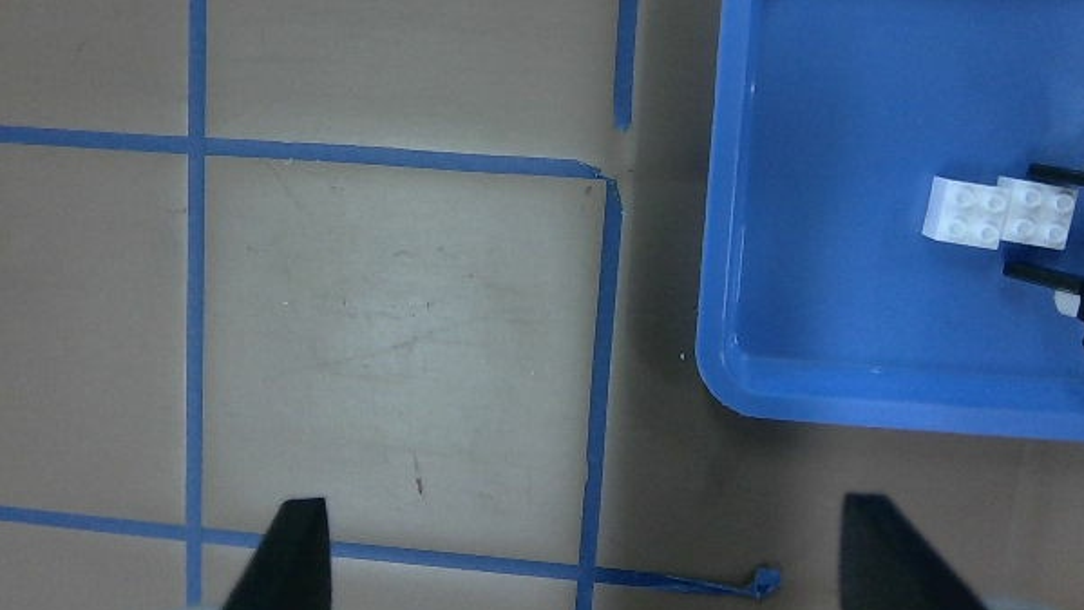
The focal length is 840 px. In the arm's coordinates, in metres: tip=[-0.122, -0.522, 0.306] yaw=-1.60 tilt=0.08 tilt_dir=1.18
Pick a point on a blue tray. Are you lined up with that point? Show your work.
Blue tray: at (907, 42)
Going straight down, the gripper lands at: (594, 258)
Error right in the image ≈ 0.167 m
Error up in the image ≈ 0.114 m
Image right, in the arm's axes = (cos(yaw), sin(yaw)) = (cos(-1.60), sin(-1.60)) = (-0.029, -1.000)
Image up, in the arm's axes = (-sin(yaw), cos(yaw)) = (1.000, -0.029)
Move = error right · image right + error up · image up = 0.167 · (-0.029, -1.000) + 0.114 · (1.000, -0.029) = (0.109, -0.170) m
Target = tip + move = (-0.122, -0.522) + (0.109, -0.170) = (-0.013, -0.692) m
Length of the move = √(0.109² + (-0.170)²) = 0.202 m
Lined up (within 0.02 m)? 0.202 ≥ 0.02, so no
